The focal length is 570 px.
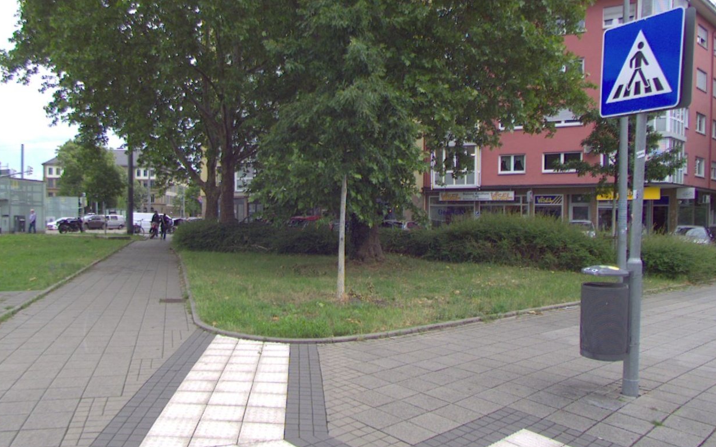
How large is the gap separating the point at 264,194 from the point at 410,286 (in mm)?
3750

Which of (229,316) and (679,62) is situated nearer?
(679,62)

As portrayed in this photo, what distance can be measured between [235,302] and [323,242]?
12.3 meters

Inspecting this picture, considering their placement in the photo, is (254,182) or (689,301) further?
(254,182)

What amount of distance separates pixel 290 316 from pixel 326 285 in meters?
3.64

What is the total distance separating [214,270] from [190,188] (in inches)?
981

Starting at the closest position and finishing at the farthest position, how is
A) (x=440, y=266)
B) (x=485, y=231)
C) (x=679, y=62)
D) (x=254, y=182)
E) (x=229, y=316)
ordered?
(x=679, y=62) < (x=229, y=316) < (x=254, y=182) < (x=440, y=266) < (x=485, y=231)

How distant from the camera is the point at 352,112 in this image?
856cm

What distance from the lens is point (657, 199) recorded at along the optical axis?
129ft

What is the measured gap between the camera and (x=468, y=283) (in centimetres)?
1303

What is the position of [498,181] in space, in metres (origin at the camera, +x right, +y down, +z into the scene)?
(9.35, -2.69, 40.12)

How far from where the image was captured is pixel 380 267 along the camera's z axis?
1647 cm

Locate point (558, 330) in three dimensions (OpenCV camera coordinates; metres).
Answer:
(2.62, 1.36, 7.94)

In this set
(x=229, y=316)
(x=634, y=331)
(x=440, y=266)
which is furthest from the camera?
(x=440, y=266)

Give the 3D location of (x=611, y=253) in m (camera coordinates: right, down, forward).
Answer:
(7.19, 0.83, 17.41)

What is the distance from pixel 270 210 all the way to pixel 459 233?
694 centimetres

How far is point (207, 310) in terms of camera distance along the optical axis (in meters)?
7.89

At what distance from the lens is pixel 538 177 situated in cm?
3917

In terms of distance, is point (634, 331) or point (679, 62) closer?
point (679, 62)

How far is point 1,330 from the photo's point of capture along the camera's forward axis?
6.34 meters

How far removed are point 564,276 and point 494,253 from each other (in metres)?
3.32

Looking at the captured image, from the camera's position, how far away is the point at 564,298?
11.0 meters

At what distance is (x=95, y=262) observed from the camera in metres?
16.2
